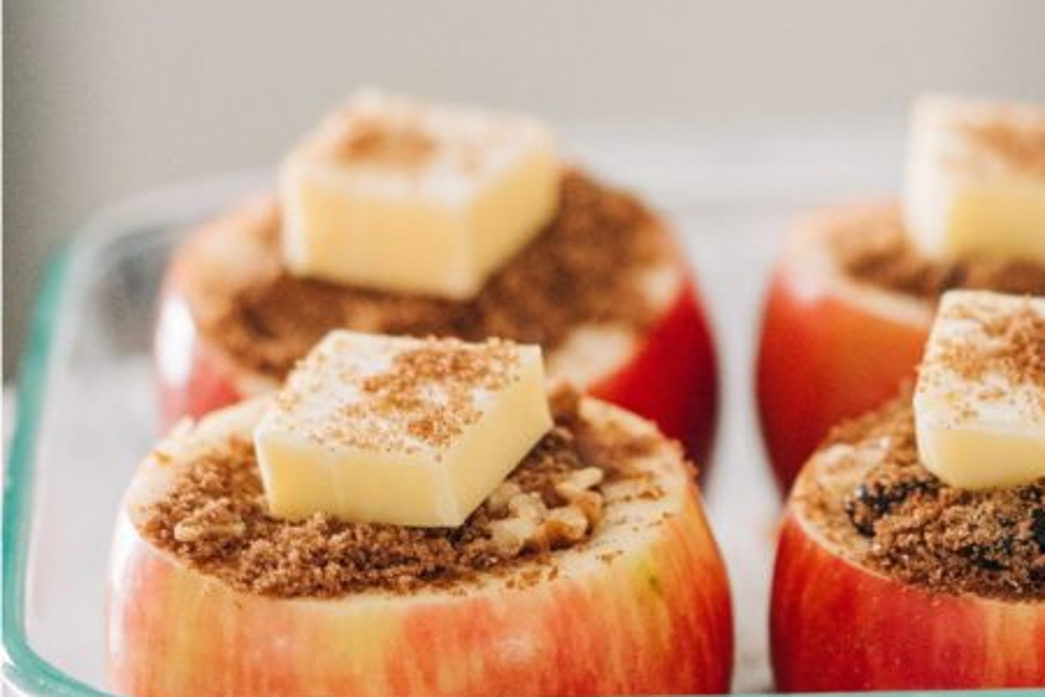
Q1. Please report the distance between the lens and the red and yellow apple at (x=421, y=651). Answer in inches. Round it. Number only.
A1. 21

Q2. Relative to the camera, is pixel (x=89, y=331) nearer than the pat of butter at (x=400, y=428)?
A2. No

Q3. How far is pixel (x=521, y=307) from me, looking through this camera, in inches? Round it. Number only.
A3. 26

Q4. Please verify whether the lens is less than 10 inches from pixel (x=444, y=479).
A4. No

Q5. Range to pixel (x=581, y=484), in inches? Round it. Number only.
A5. 23

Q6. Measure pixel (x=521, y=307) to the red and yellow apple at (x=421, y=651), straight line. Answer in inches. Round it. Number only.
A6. 5

